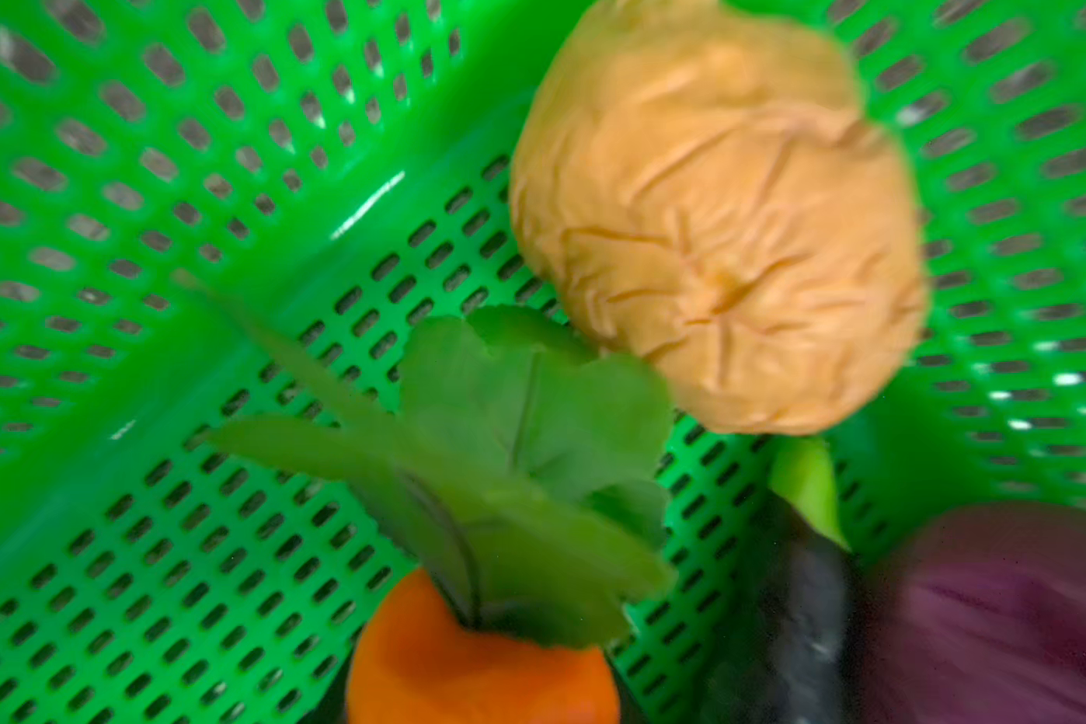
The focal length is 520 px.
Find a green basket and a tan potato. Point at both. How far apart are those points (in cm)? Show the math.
Green basket: at (65, 101), depth ≈ 6.6 cm
Tan potato: at (718, 198), depth ≈ 7.8 cm
Offset in the image plane ≈ 8.8 cm
Depth offset = 7.8 - 6.6 = 1.2 cm
Total distance = sqrt(offset in the image plane^2 + depth offset^2) = sqrt(8.8^2 + 1.2^2) = 8.9 cm
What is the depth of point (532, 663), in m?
0.069
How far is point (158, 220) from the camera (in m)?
0.091
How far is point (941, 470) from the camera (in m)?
0.128
